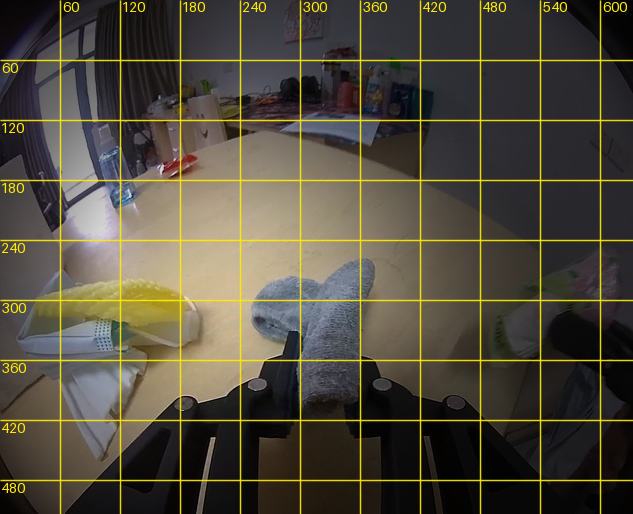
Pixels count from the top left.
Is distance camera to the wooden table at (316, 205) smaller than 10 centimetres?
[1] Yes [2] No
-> [2]
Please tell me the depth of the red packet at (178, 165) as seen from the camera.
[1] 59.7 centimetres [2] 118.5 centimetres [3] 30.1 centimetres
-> [3]
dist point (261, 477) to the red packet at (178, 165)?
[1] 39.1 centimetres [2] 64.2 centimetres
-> [1]
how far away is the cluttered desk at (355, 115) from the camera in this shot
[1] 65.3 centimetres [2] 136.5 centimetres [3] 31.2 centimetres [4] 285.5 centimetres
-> [1]
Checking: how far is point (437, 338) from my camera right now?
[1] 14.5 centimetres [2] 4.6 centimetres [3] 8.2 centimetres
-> [1]
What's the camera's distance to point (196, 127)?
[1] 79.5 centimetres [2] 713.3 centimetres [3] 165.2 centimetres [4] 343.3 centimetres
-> [1]
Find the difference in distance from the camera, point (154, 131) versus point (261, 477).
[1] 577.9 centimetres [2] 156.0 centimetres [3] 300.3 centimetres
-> [2]
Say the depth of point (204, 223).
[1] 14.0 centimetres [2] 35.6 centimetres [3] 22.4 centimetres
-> [3]
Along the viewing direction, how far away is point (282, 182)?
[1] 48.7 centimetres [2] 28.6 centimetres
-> [2]
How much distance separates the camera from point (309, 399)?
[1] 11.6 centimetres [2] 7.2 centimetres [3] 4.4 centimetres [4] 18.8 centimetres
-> [2]
